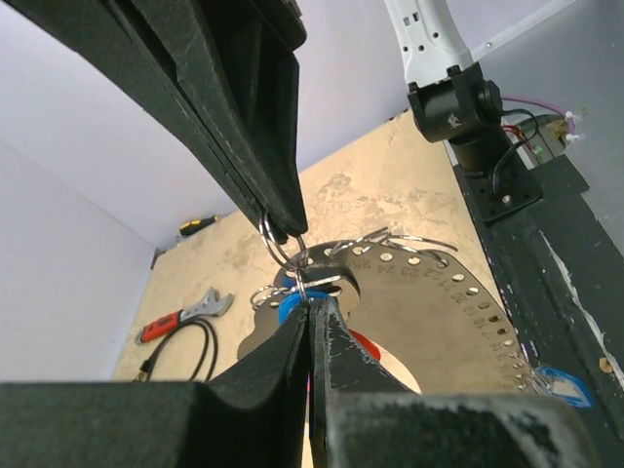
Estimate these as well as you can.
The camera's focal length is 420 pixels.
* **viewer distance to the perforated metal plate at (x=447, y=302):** 7 in.
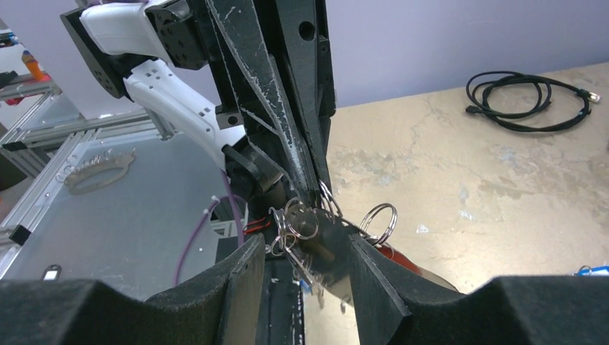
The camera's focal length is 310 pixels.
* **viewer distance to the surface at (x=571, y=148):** 20 in.
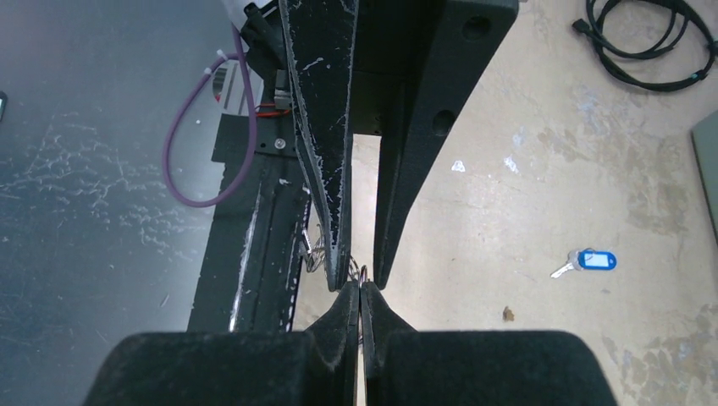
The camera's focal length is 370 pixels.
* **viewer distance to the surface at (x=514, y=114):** 20 in.
